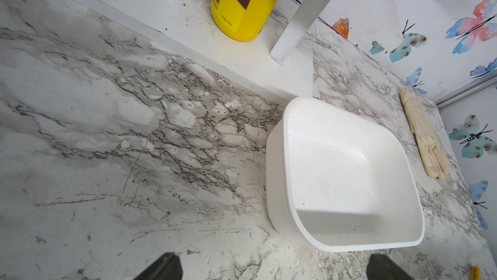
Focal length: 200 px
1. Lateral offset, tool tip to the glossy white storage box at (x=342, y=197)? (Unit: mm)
Right by 108 mm
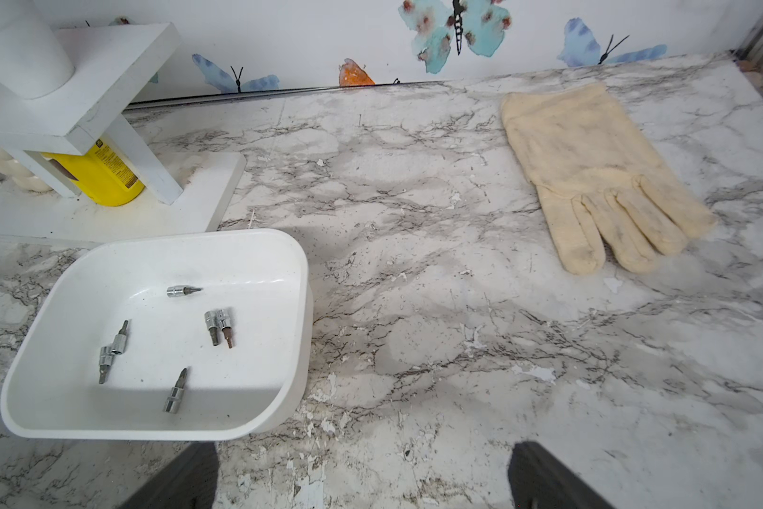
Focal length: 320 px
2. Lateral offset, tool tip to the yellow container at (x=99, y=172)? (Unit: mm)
Left by 290 mm
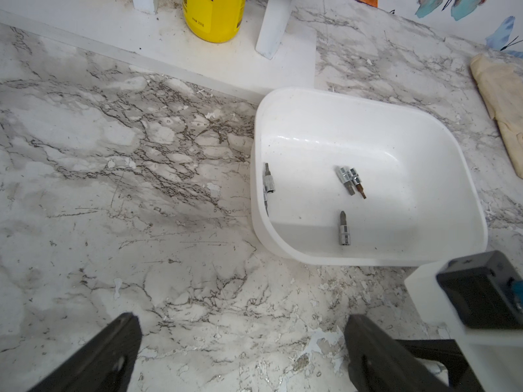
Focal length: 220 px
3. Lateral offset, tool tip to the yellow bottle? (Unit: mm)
Left by 31 mm
